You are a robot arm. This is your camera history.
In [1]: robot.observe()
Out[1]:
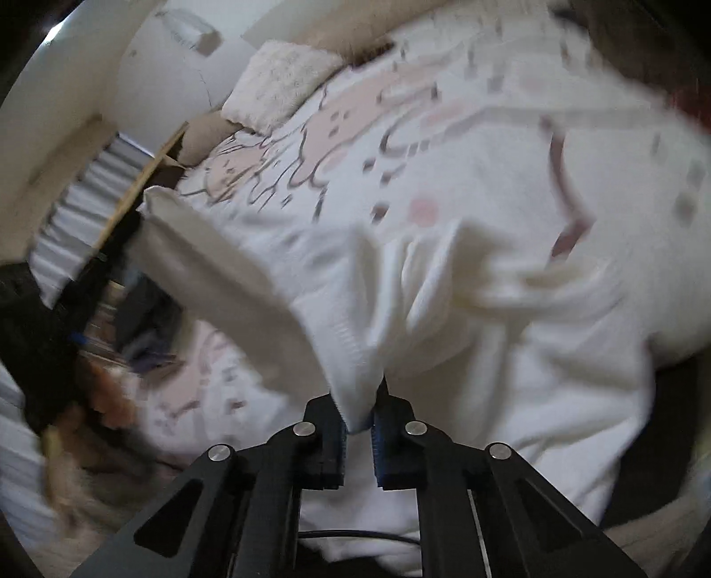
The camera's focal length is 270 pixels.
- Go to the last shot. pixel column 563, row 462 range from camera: 10 cm
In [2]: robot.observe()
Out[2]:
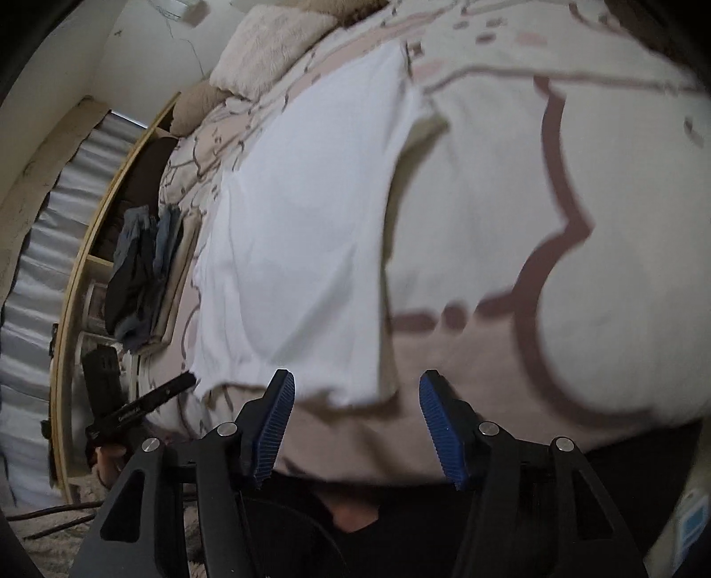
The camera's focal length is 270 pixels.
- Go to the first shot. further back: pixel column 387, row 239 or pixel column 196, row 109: Pixel column 196, row 109
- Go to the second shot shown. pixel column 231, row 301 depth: 28 cm
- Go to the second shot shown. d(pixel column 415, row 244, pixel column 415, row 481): 12 cm
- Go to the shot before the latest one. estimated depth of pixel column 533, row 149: 18 cm
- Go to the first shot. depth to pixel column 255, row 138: 82 cm
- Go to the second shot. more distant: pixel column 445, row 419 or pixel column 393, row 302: Pixel column 393, row 302
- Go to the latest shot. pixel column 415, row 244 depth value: 14 cm
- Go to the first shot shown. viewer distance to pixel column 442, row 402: 16 cm
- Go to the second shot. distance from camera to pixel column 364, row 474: 13 cm
